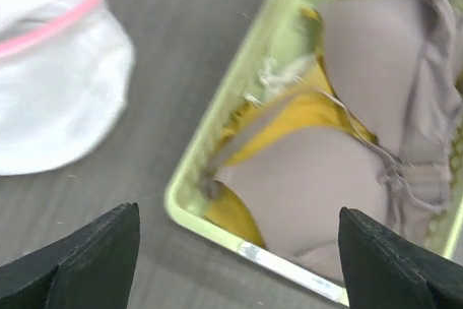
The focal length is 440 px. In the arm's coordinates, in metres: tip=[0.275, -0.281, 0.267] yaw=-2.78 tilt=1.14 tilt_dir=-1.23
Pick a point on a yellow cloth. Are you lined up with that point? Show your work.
Yellow cloth: pixel (312, 110)
Going straight down, the gripper lands at: (226, 248)
Offset right in the image ≈ 0.075 m
Offset up in the image ≈ 0.124 m
Image right, in the arm's axes = (cos(yaw), sin(yaw)) = (cos(-2.78), sin(-2.78)) = (-0.935, -0.354)
Image up, in the arm's axes = (-sin(yaw), cos(yaw)) = (0.354, -0.935)
Move = offset right · image right + offset up · image up = 0.075 · (-0.935, -0.354) + 0.124 · (0.354, -0.935) = (-0.026, -0.142) m
Target = tip + move = (0.275, -0.281) + (-0.026, -0.142) = (0.249, -0.423) m
Distance to move = √((-0.026)² + (-0.142)²) = 0.144 m
Lined up (within 0.02 m)? 0.144 ≥ 0.02, so no
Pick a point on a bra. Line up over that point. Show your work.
Bra: pixel (398, 39)
Going straight down, the gripper lands at: (226, 248)
Offset right in the image ≈ 0.149 m
Offset up in the image ≈ 0.183 m
Image right, in the arm's axes = (cos(yaw), sin(yaw)) = (cos(-2.78), sin(-2.78)) = (-0.935, -0.354)
Image up, in the arm's axes = (-sin(yaw), cos(yaw)) = (0.354, -0.935)
Move = offset right · image right + offset up · image up = 0.149 · (-0.935, -0.354) + 0.183 · (0.354, -0.935) = (-0.075, -0.224) m
Target = tip + move = (0.275, -0.281) + (-0.075, -0.224) = (0.200, -0.505) m
Distance to move = √((-0.075)² + (-0.224)²) = 0.236 m
Lined up before the move (within 0.02 m)? 0.236 ≥ 0.02, so no
